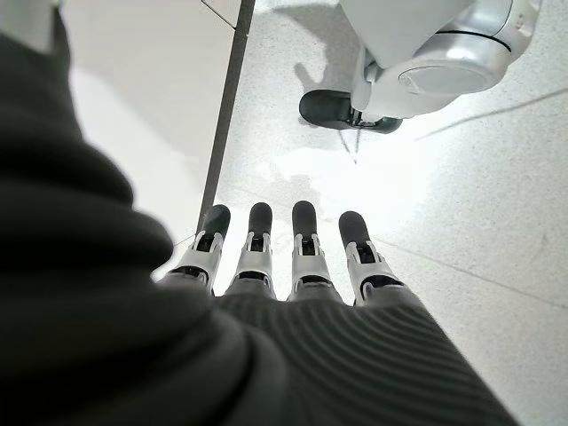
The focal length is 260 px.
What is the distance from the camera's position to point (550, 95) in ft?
1.33

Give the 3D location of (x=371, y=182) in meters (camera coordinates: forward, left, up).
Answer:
(0.519, -0.218, 0.064)

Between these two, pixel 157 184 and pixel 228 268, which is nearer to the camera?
pixel 157 184

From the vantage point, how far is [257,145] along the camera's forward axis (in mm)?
573

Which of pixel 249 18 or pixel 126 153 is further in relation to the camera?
pixel 249 18

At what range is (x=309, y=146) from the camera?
0.54 metres

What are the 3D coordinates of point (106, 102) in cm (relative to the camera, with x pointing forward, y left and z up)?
(29.9, 17.5, 12.8)

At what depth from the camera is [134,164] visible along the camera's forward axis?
370 millimetres

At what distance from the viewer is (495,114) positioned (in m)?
0.43

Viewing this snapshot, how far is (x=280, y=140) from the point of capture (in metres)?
0.56

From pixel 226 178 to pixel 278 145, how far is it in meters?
0.14

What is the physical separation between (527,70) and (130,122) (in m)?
0.61

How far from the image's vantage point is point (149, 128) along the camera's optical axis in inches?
14.43

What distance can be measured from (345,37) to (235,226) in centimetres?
43.6

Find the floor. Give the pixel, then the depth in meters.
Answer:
(479, 203), 0.469 meters

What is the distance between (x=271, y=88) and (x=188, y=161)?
0.754 feet

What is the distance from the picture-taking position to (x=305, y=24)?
1.596ft
